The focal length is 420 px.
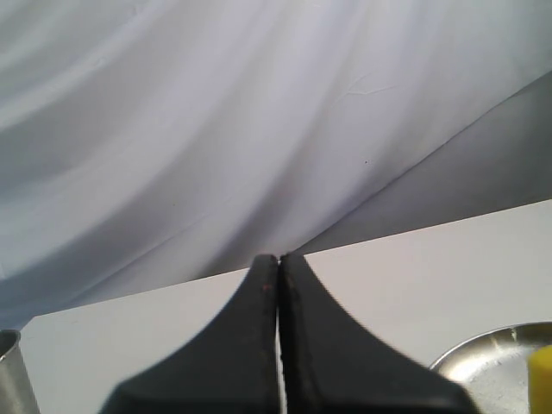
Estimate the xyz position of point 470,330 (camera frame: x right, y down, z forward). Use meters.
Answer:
(0.156, 0.114, 0.342)

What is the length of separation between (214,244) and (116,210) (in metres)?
0.171

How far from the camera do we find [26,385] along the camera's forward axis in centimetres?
28.0

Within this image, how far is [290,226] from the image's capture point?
73.7cm

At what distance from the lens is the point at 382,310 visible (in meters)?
0.402

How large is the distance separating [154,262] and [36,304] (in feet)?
0.687

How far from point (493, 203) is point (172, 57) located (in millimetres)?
582

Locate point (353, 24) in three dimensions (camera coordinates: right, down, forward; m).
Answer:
(0.116, -0.241, 0.631)

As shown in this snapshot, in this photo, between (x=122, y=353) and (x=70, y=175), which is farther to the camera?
(x=70, y=175)

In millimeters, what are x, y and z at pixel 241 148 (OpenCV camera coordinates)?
(-53, -63, 678)

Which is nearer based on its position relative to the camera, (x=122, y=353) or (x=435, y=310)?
(x=435, y=310)

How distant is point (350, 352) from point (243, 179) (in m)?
0.632

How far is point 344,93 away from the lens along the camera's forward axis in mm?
660

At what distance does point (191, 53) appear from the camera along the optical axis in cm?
62.8

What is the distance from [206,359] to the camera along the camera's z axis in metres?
0.066

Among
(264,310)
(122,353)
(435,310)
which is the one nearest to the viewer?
(264,310)

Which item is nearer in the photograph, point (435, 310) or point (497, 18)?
point (435, 310)

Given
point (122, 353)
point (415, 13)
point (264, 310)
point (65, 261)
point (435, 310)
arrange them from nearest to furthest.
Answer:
point (264, 310) < point (435, 310) < point (122, 353) < point (415, 13) < point (65, 261)

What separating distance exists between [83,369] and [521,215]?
1.646 ft

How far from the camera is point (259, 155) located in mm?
685

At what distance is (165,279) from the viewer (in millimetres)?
748

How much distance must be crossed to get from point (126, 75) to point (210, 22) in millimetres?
145

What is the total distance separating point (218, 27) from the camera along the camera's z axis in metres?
0.622
